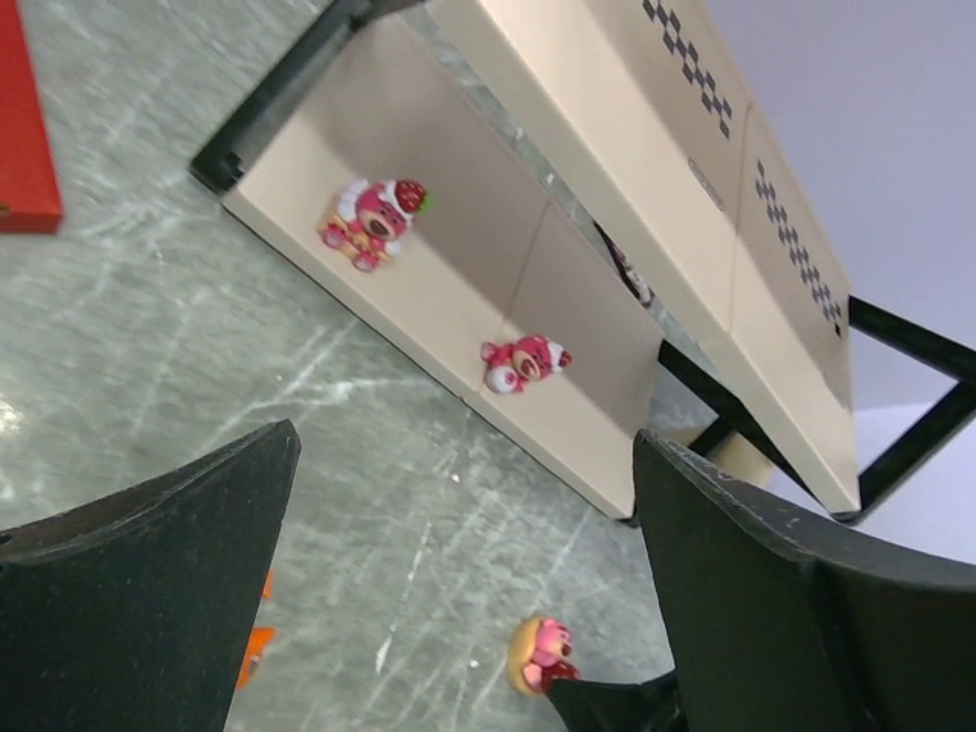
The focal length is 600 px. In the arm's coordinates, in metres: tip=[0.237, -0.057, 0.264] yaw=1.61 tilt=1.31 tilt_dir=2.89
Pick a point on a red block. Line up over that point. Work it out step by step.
Red block: at (28, 182)
Spot straight below the gripper: (132, 495)
Error right in the image ≈ -0.078 m
Error up in the image ≈ 0.145 m
Image right, in the arm's axes = (cos(yaw), sin(yaw)) = (cos(1.61), sin(1.61)) = (-0.039, 0.999)
Image up, in the arm's axes = (-sin(yaw), cos(yaw)) = (-0.999, -0.039)
Move = error right × image right + error up × image up = -0.078 × (-0.039, 0.999) + 0.145 × (-0.999, -0.039) = (-0.142, -0.084) m
New position = tip + move = (0.237, -0.057) + (-0.142, -0.084) = (0.095, -0.141) m
Distance to move = √((-0.142)² + (-0.084)²) = 0.165 m
Lined up already (within 0.02 m)? 0.165 ≥ 0.02, so no
